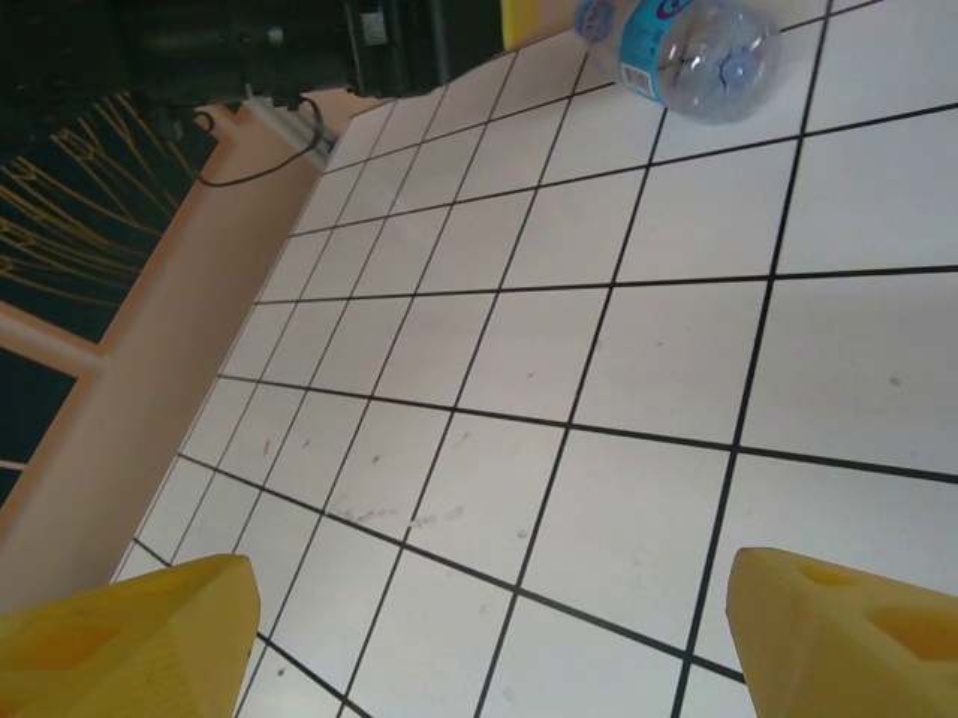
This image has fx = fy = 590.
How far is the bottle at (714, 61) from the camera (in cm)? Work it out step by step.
Actual span ≈ 12.3 cm
Endpoints: (595, 61), (779, 61)
Span in pixels = 779 - 595 = 184 px
Depth = focal length · actual span / span in pixels = 590 · 12.3 / 184 = 39.4 cm
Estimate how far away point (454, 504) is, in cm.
38.9
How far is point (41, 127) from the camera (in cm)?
25.7
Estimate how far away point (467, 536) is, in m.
0.370
